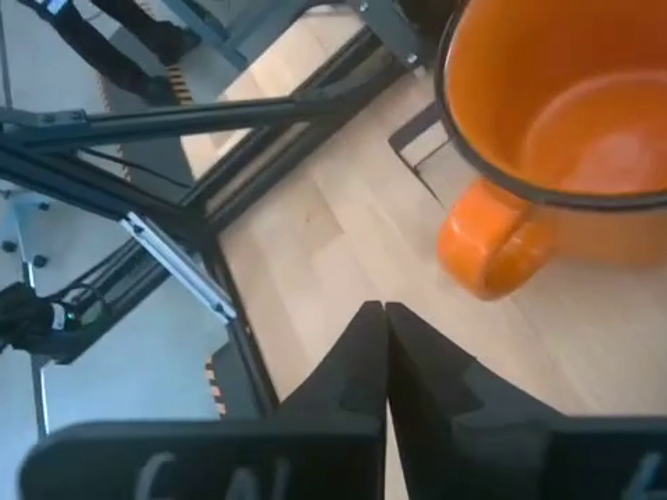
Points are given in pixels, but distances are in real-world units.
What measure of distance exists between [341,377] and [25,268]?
3105 millimetres

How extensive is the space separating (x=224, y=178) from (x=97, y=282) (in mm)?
242

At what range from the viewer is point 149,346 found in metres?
1.980

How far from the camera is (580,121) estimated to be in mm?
213

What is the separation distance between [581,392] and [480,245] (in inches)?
8.64

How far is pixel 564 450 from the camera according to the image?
0.116 feet

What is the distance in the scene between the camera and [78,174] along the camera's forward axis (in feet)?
1.348

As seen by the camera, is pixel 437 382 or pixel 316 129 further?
pixel 316 129

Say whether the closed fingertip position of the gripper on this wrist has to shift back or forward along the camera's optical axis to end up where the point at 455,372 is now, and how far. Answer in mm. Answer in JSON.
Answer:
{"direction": "back", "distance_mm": 39}

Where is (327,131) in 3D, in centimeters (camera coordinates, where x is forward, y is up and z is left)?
(50.2, 13.2, 0.7)

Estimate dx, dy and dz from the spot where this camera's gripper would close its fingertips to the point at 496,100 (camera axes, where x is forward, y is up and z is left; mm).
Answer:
(77, 81, -55)

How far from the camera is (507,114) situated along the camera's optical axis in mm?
195

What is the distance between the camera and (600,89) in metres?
0.209

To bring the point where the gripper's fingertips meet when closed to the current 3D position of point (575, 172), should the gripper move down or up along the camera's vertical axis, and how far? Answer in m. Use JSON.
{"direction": "up", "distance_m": 0.056}

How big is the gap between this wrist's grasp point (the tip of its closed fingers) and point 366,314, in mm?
17

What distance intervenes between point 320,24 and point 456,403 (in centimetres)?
60.4

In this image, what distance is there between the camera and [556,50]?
19.3 cm

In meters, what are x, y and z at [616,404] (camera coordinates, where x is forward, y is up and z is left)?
(0.299, -0.105, -0.192)

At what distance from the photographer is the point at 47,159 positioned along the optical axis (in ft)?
1.263

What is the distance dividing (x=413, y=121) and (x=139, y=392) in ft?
6.609

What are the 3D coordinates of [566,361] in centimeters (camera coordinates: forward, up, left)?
(32.2, -8.1, -16.9)

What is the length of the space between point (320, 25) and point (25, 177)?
38.3 cm

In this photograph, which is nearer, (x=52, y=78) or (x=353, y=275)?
(x=353, y=275)

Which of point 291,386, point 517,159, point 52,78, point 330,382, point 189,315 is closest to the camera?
point 330,382

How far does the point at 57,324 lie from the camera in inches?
23.23

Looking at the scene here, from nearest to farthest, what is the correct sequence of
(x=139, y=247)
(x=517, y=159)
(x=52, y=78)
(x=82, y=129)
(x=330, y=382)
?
(x=330, y=382), (x=517, y=159), (x=82, y=129), (x=139, y=247), (x=52, y=78)

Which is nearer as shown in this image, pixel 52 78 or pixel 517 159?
pixel 517 159
